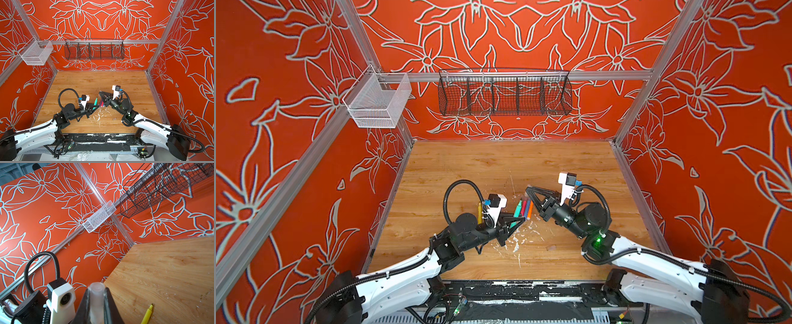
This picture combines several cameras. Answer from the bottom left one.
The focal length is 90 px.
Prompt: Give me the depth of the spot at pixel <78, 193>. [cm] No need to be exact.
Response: Roughly 74 cm from the viewpoint.

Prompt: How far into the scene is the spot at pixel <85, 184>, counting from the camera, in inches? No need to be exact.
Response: The depth is 30 in.

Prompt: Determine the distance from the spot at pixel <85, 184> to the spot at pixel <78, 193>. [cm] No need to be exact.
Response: They're about 11 cm apart.

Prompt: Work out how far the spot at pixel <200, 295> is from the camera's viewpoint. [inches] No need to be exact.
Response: 13 in.

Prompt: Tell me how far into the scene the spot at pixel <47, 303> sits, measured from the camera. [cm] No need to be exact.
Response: Roughly 15 cm.

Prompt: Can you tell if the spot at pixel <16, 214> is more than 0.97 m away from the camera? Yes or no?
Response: no

